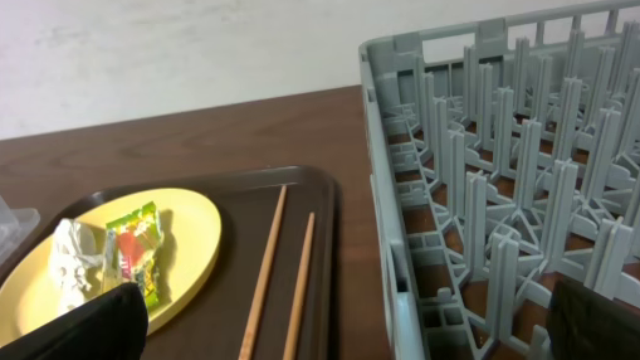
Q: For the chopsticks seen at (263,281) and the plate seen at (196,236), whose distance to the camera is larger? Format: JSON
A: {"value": "plate"}
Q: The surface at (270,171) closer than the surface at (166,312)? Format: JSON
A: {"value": false}
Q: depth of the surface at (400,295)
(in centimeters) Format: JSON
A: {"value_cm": 17}
